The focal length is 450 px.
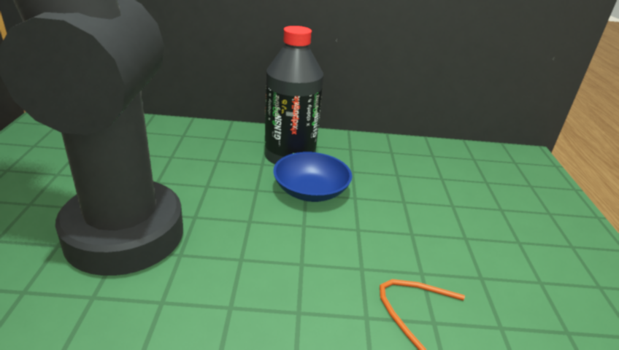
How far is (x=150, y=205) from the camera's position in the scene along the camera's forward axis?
399mm

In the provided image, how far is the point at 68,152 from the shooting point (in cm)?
35.0

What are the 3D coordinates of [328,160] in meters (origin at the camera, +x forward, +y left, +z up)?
(0.538, -0.022, 0.017)

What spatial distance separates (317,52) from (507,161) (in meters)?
0.29

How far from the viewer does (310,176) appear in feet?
1.75

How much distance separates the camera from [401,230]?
0.47 meters

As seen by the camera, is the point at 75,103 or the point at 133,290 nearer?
the point at 75,103

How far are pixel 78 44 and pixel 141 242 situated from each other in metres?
0.17

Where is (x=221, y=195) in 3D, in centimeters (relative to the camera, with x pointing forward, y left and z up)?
(49.7, 9.7, -2.2)

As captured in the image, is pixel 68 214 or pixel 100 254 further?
pixel 68 214

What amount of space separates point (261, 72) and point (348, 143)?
152 millimetres

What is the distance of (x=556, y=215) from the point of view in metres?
0.51

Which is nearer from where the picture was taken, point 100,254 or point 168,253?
point 100,254

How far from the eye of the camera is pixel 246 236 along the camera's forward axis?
1.452ft

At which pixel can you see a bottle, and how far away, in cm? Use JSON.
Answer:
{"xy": [293, 98], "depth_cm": 50.4}

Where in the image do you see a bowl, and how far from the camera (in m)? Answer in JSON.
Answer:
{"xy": [312, 176], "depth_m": 0.535}

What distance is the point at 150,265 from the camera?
393mm

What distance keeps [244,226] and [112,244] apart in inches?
5.07

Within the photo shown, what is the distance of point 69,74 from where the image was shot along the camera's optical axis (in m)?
0.29
